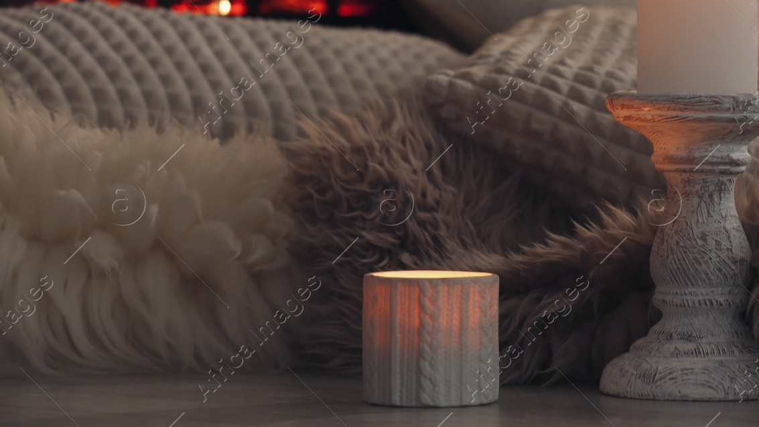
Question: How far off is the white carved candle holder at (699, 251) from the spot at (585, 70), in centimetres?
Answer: 23.8 cm

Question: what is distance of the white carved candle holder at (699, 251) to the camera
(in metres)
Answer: 1.085 m

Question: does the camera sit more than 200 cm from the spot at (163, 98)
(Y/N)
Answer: N

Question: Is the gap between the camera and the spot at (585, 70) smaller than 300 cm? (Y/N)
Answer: Y

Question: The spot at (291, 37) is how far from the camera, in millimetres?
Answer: 1403 mm

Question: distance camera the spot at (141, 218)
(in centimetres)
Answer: 117.4 cm

